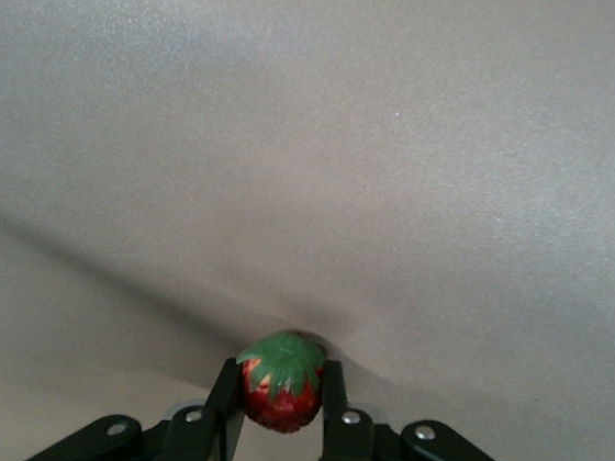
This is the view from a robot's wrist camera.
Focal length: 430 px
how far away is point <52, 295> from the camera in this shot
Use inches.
Maybe 6.1 in.

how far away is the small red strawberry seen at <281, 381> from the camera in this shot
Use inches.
Maybe 5.5 in.

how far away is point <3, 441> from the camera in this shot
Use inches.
Maybe 6.6 in.

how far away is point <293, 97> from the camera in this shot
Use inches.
Maybe 5.4 in.

